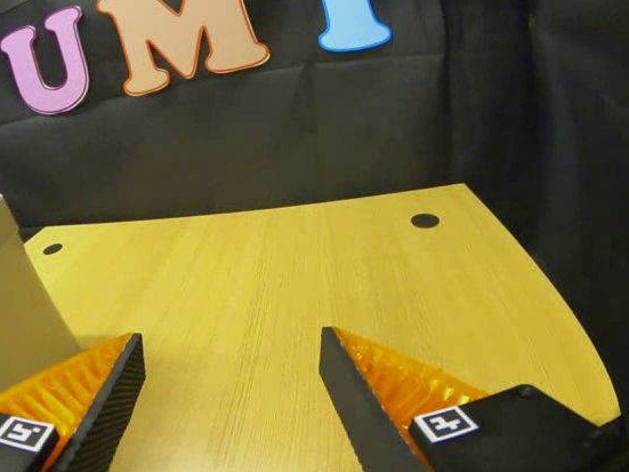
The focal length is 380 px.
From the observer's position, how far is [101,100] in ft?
2.394

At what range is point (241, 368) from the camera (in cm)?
41.9

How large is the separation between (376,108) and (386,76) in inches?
3.33

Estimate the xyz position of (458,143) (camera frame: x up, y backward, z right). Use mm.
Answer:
(233, -819, 350)

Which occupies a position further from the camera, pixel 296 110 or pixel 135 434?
pixel 296 110

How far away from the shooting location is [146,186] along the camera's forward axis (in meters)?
0.839

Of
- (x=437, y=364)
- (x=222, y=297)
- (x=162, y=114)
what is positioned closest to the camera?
(x=437, y=364)

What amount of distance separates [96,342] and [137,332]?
0.065 m

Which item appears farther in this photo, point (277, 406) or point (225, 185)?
point (225, 185)

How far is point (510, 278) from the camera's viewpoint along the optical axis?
0.518m

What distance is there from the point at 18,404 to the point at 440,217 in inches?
28.85

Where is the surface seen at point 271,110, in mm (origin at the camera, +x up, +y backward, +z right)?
(308, -767, -84)

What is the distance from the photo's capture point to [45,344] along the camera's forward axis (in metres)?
0.318

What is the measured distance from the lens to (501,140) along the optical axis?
0.821 metres

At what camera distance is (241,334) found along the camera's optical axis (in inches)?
18.69

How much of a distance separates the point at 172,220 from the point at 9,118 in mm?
594

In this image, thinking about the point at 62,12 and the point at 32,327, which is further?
the point at 62,12

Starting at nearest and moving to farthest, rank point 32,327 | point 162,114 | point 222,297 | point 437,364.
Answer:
point 32,327
point 437,364
point 222,297
point 162,114

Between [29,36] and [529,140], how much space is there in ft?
4.379

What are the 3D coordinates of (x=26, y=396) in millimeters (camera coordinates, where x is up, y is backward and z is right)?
(-61, -81, -84)

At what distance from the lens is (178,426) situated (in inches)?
13.22

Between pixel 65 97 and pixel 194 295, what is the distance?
668 mm

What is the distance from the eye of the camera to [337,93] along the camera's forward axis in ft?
2.479
